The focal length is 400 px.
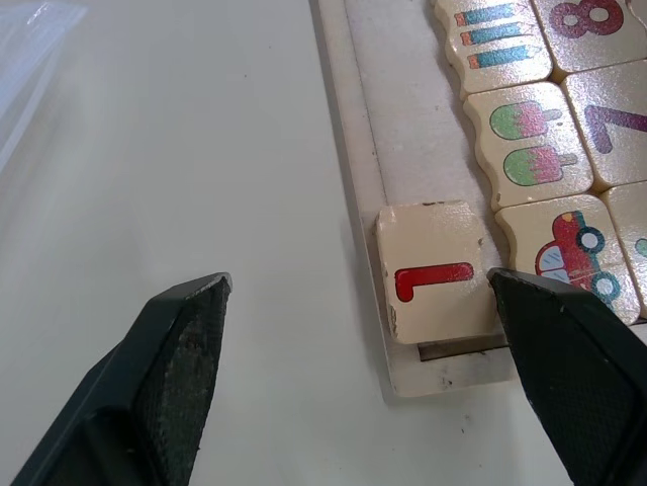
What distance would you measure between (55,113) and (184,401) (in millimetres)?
112

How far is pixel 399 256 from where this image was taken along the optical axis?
10.6 cm

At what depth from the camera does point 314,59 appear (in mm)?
128

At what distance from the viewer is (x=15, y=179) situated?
0.125 meters

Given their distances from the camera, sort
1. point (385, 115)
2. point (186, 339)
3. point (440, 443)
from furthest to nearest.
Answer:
point (385, 115), point (440, 443), point (186, 339)

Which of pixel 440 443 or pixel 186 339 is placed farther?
pixel 440 443

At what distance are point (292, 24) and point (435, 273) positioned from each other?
94 mm

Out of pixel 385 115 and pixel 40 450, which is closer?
pixel 40 450

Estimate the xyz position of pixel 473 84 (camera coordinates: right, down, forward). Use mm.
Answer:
(44, -46, 117)

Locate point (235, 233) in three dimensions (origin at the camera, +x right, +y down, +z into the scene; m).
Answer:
(-0.026, -0.003, 0.117)

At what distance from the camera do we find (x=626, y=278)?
101mm

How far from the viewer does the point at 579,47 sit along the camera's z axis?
4.62 inches

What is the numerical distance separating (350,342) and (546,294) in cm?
5.0

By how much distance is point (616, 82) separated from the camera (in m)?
0.114

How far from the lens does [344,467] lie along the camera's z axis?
3.93 inches

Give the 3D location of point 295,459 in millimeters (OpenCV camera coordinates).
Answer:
(-7, 55, 101)

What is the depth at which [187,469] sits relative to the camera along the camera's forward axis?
72 mm

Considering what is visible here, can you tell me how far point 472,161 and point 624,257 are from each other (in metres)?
0.046

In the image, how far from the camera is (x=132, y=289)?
0.376ft

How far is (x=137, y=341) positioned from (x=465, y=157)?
95mm

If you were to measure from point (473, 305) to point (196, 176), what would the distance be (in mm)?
88

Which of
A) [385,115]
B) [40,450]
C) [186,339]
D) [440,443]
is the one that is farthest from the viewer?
[385,115]

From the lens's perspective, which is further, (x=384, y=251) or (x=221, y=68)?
(x=221, y=68)
